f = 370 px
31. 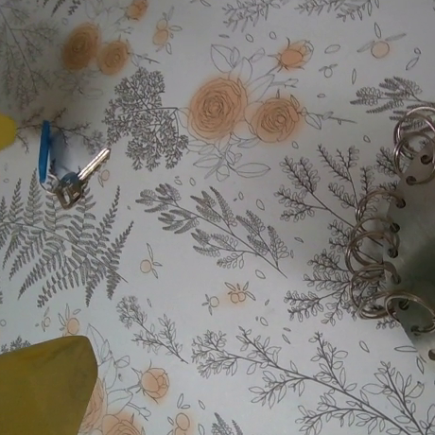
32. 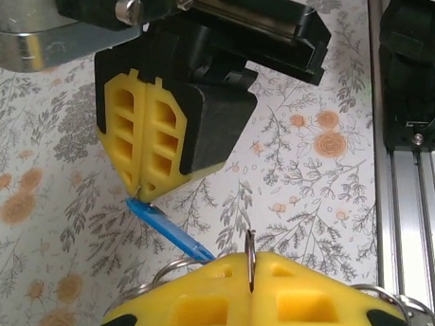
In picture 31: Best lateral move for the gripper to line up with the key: left.
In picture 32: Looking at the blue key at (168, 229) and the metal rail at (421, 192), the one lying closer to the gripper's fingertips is the blue key.
